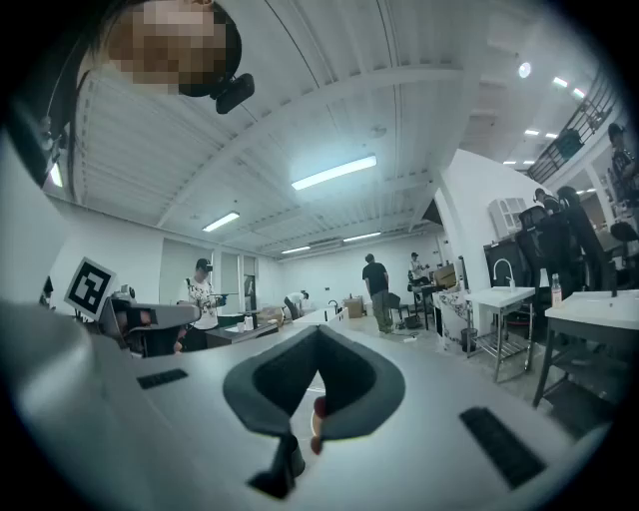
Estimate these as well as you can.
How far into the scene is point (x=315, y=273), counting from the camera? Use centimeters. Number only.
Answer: 528
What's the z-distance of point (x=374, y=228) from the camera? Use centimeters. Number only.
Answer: 410
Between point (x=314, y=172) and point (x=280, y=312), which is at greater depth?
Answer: point (x=280, y=312)
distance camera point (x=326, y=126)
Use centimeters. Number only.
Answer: 142
